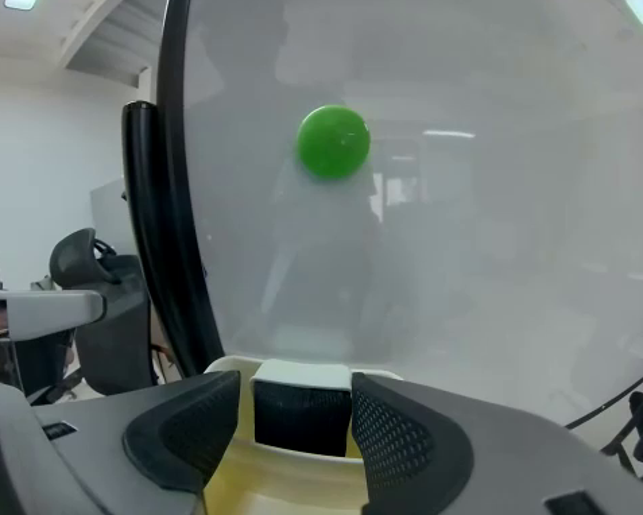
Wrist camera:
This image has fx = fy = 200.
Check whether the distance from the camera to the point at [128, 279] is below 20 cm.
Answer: no
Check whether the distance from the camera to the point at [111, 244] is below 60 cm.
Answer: no
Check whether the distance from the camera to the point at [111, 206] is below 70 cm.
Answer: no
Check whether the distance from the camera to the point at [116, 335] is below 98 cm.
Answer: yes
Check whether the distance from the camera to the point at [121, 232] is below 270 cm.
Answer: yes
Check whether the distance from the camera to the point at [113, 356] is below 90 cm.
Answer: yes
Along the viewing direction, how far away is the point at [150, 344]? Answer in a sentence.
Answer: It's roughly 45.7 cm from the lens.
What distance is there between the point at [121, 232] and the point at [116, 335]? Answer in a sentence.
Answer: It's about 153.1 cm.
